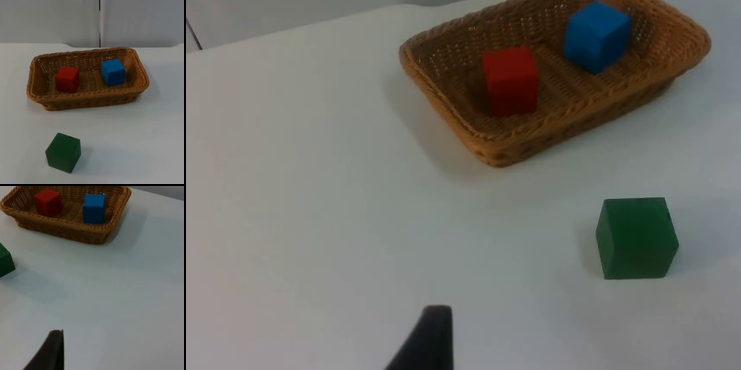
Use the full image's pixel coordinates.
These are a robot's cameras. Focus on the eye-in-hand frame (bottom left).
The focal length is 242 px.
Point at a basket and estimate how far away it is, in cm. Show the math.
Pixel: (65, 230)
Opposite edges: (4, 196), (120, 216)
Size in pixels = sqrt((120 - 4)^2 + (216 - 196)^2) = 118 px
Real size: about 29.7 cm
Distance = focal length * real size / size in pixels = 242 * 29.7 / 118 = 60.9 cm
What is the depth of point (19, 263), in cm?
55.2
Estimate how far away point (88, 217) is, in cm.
60.3
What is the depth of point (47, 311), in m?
0.464
